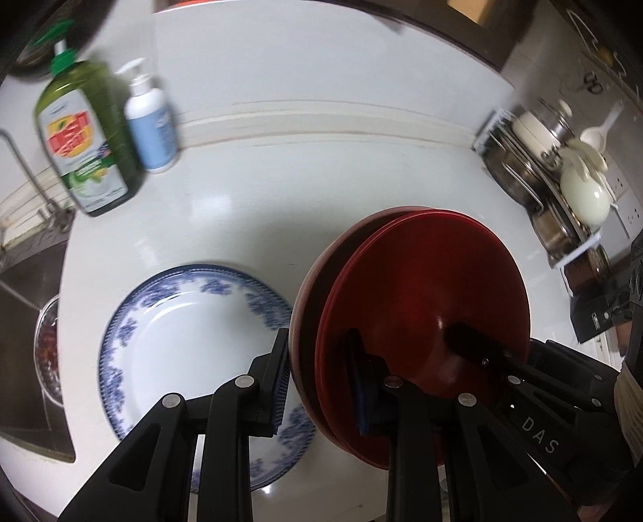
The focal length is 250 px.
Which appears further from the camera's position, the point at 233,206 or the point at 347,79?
the point at 347,79

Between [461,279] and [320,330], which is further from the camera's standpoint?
[461,279]

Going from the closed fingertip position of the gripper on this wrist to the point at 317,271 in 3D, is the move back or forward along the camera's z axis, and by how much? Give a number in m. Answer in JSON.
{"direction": "back", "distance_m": 0.030}

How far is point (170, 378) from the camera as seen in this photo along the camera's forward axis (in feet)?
0.619

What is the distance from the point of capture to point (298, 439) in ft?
0.553

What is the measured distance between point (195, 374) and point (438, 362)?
20.6cm

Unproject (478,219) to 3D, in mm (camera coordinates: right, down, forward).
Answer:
(293, -99, 377)

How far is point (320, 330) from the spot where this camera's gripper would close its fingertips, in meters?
0.045

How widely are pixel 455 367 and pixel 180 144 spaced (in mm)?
448

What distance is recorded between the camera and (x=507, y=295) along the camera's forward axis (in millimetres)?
116

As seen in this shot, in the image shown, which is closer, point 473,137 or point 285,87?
point 285,87

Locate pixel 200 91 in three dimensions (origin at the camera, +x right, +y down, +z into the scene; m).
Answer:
(-0.172, -0.266, 0.257)

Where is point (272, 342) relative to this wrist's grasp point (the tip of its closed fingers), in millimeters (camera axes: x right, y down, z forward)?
(-40, 26, 78)

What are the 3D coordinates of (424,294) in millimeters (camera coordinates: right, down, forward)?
(70, 14, 152)

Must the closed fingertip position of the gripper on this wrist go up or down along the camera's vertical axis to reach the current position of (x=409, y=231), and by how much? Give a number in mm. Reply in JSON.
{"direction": "up", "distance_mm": 57}

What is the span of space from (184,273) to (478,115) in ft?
2.273

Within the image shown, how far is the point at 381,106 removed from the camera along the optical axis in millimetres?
376

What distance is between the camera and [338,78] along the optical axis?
307mm

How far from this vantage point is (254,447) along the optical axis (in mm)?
163

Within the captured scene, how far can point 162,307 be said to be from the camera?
0.202 metres

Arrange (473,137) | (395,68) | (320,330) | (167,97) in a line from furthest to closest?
(473,137)
(395,68)
(167,97)
(320,330)

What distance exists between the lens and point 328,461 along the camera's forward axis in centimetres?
18.2

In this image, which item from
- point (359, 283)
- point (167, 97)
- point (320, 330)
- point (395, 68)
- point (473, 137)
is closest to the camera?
point (320, 330)

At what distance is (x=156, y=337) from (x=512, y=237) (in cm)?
59.8

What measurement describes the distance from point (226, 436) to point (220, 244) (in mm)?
238

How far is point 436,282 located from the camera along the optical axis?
0.147 meters

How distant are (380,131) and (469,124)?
0.926ft
